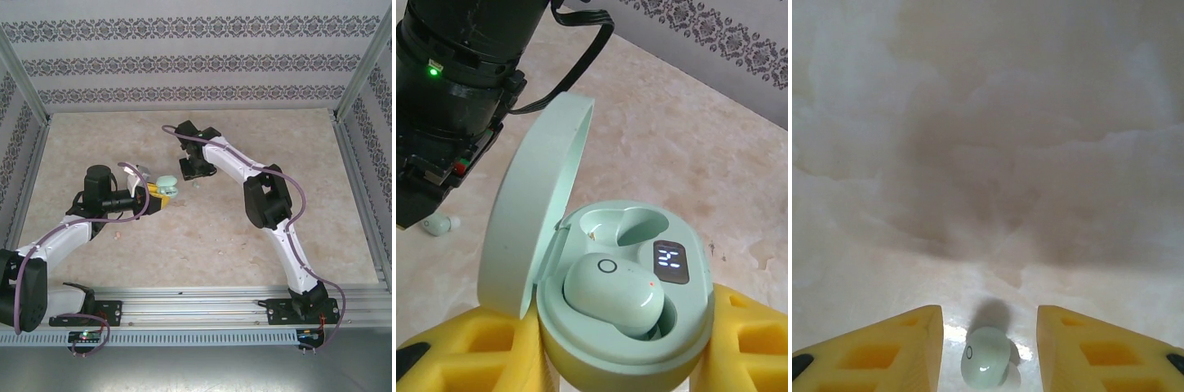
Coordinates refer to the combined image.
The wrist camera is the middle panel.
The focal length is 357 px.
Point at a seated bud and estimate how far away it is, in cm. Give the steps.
Pixel: (613, 294)
Endpoints: (569, 268), (660, 314)
Span in pixels = √((660 - 569)² + (314 - 268)²) = 102 px
Actual span ≈ 2.1 cm
Depth = focal length × actual span / span in pixels = 357 × 2.1 / 102 = 7.4 cm
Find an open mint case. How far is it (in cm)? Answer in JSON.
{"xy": [687, 325], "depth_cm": 7.1}
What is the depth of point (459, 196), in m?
0.31
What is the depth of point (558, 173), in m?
0.07
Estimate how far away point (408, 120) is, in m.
0.19
